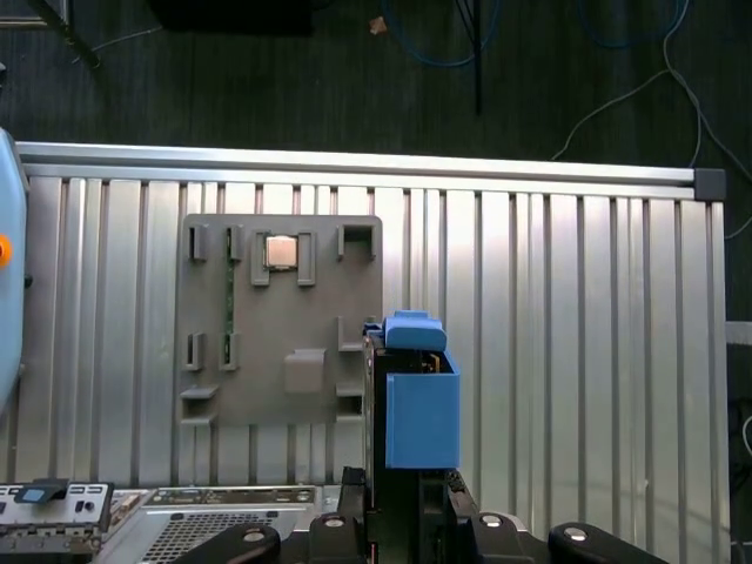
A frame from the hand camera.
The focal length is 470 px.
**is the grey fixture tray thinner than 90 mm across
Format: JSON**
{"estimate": false}

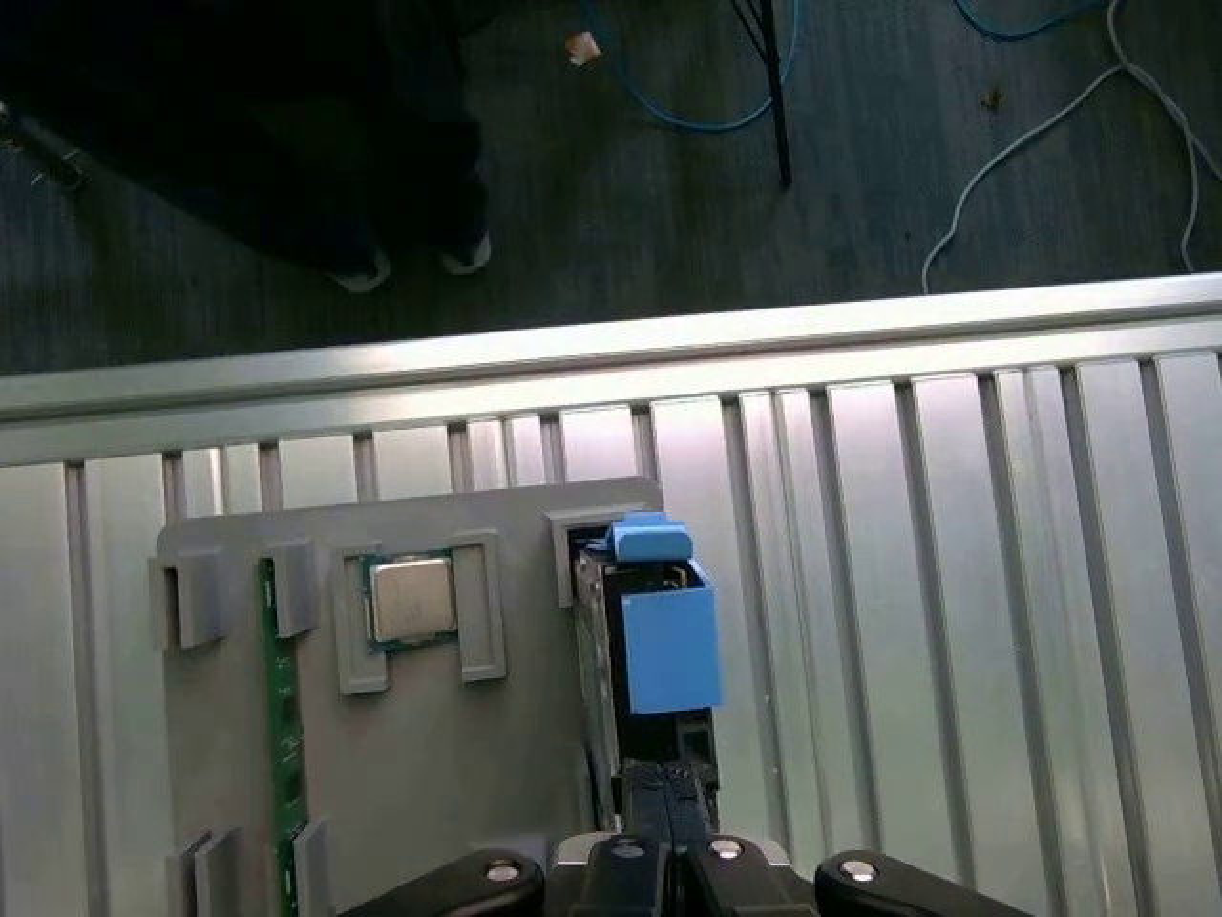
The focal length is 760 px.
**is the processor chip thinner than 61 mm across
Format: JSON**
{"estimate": true}

